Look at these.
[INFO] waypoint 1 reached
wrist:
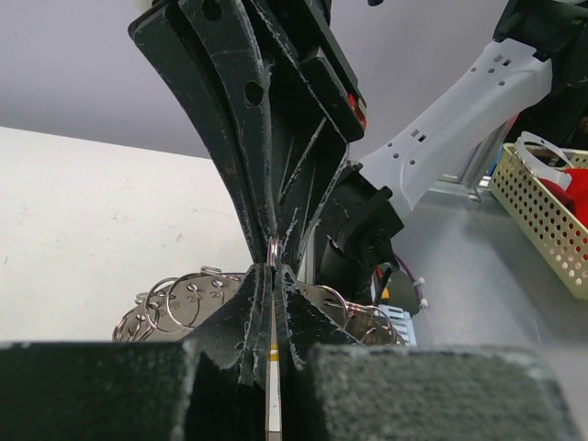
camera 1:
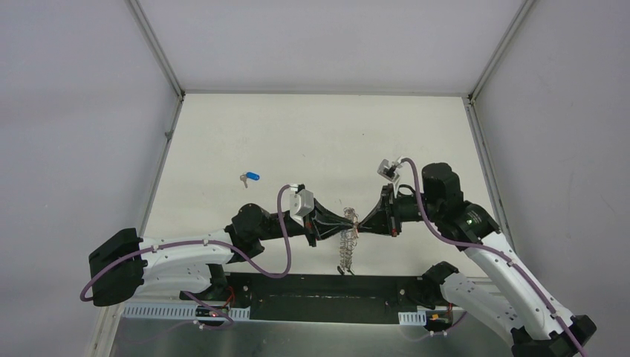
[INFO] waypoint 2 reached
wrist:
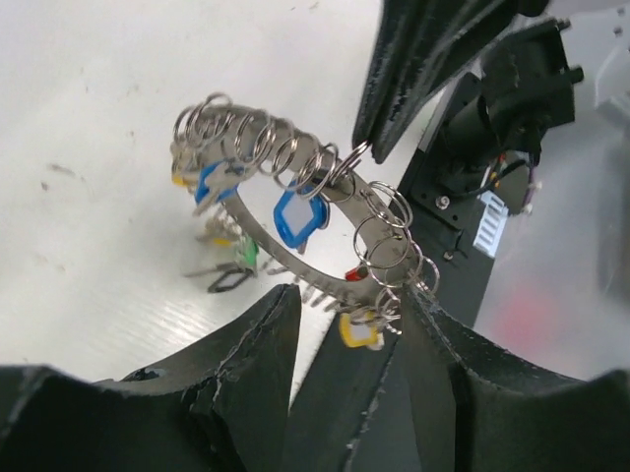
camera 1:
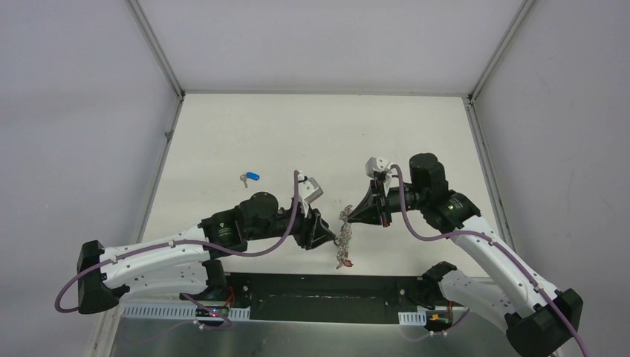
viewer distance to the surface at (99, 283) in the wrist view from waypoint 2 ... 12 in.
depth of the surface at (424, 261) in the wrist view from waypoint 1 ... 22 in.
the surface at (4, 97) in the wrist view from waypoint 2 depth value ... 13 in.
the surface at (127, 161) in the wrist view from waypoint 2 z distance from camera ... 14 in.
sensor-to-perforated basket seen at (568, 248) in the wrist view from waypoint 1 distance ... 22 in.
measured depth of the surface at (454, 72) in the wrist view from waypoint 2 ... 6 in.
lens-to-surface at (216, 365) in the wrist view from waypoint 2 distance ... 3 in.
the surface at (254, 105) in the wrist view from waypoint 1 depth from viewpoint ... 6 in.
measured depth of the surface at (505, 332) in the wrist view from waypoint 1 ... 19 in.
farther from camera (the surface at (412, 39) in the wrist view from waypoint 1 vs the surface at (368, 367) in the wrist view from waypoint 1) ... The surface at (412, 39) in the wrist view from waypoint 1.
